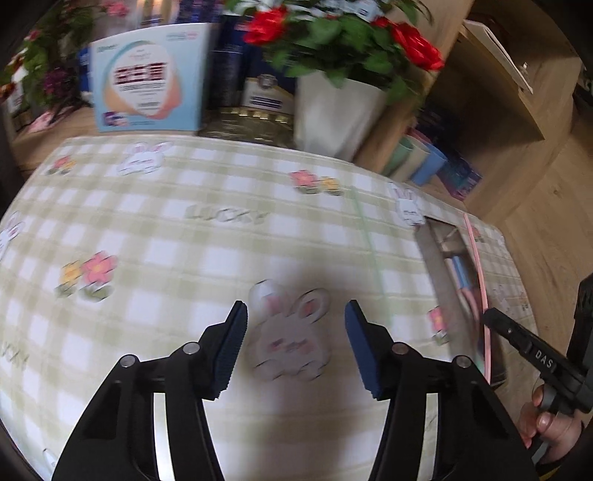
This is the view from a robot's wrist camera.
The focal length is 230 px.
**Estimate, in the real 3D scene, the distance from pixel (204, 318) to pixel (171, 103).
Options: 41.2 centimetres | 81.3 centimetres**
41.2 centimetres

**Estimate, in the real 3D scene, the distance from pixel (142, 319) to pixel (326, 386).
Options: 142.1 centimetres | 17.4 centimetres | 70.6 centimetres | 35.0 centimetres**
17.4 centimetres

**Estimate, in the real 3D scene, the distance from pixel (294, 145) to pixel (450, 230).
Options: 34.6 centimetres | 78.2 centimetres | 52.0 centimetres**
34.6 centimetres

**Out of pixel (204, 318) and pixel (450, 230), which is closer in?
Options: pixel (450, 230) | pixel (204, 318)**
pixel (204, 318)

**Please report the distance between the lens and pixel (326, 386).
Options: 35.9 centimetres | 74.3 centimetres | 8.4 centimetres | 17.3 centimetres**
17.3 centimetres

